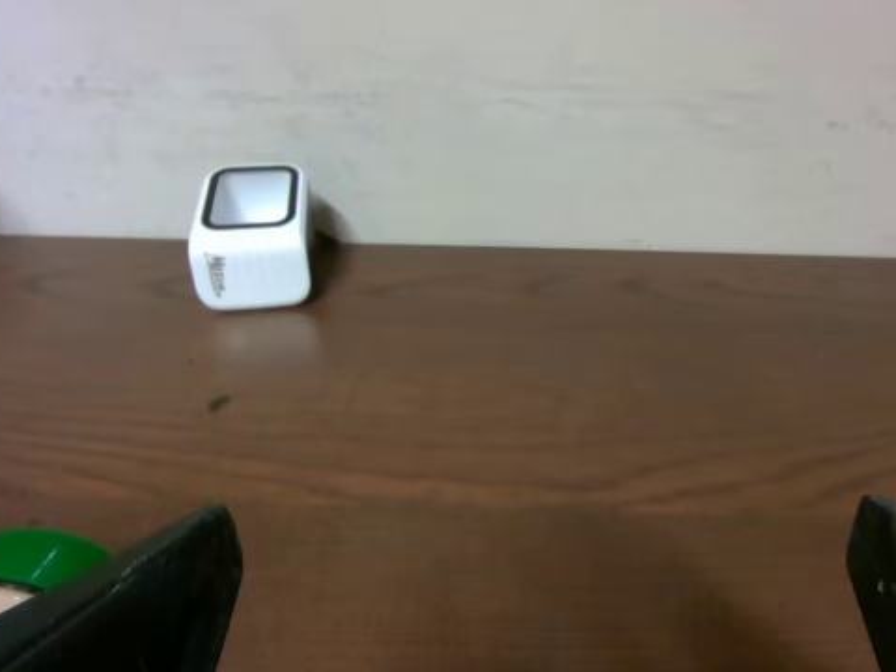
[INFO] width (the white barcode scanner): 89 mm
[INFO] farther target (the white barcode scanner, the green-lidded jar): The white barcode scanner
